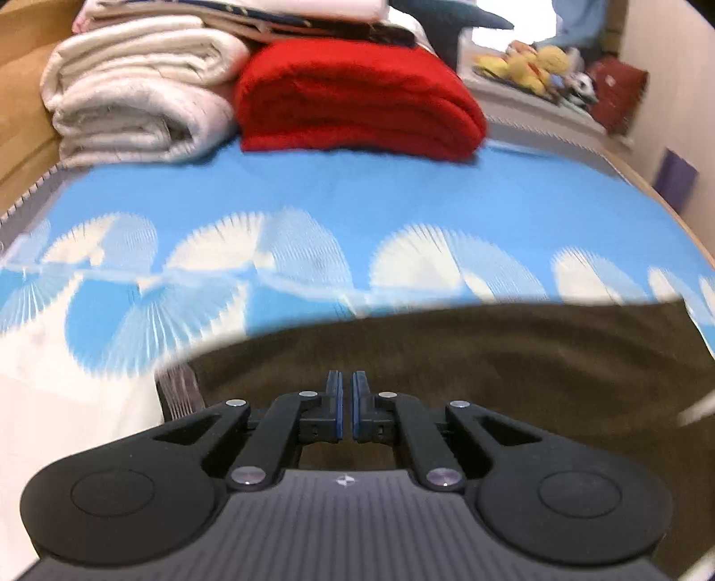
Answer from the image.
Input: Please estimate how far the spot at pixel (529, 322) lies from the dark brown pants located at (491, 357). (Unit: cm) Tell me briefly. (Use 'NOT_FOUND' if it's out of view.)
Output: It comes to 9.2 cm.
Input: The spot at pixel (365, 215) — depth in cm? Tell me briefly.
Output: Estimated at 54.7 cm.
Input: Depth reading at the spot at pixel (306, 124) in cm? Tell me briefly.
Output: Its depth is about 66.1 cm.
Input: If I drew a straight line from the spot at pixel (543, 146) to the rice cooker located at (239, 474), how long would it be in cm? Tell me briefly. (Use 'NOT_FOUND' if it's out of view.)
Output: NOT_FOUND
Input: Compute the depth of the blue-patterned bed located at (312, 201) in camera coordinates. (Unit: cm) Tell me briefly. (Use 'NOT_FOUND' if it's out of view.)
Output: 56.5 cm from the camera.
